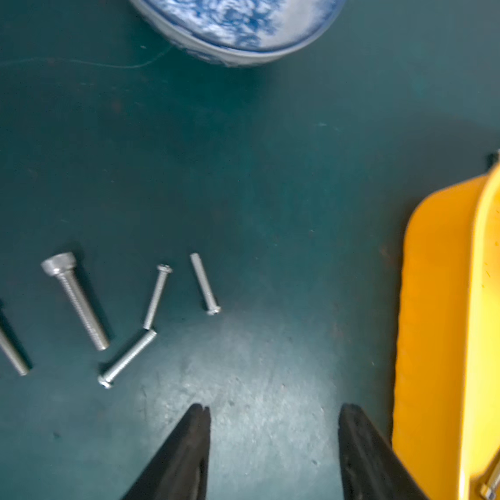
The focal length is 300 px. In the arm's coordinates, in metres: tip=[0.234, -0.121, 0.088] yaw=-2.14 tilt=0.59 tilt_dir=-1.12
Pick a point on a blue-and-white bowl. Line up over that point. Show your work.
Blue-and-white bowl: at (226, 31)
Where the gripper would land: (231, 352)
Error right in the image: about -0.005 m
Error up in the image: about 0.164 m
Image right, in the arm's axes = (cos(yaw), sin(yaw)) = (cos(-2.14), sin(-2.14)) = (-0.539, -0.842)
Image up, in the arm's axes = (-sin(yaw), cos(yaw)) = (0.842, -0.539)
Move = error right * image right + error up * image up = -0.005 * (-0.539, -0.842) + 0.164 * (0.842, -0.539) = (0.141, -0.084) m
Goal = tip + move = (0.234, -0.121) + (0.141, -0.084) = (0.375, -0.205) m
Distance to move = sqrt(0.141^2 + (-0.084)^2) = 0.164 m
Lined up before moving (within 0.02 m)? 0.164 >= 0.02, so no
